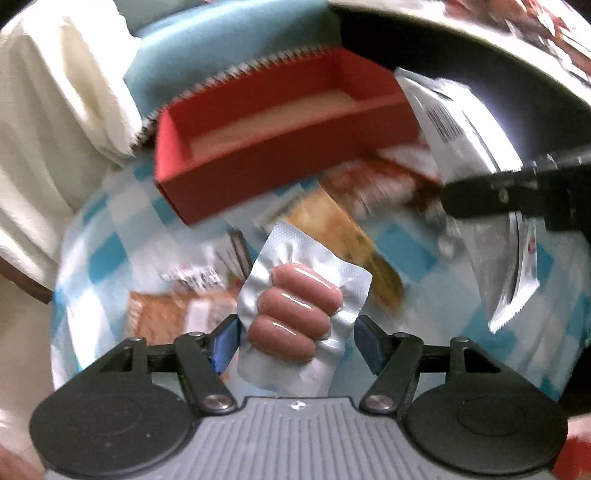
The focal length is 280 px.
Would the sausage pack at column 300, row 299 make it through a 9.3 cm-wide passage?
Yep
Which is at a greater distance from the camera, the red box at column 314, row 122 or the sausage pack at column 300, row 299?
red box
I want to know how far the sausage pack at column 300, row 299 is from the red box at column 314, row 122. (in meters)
0.176
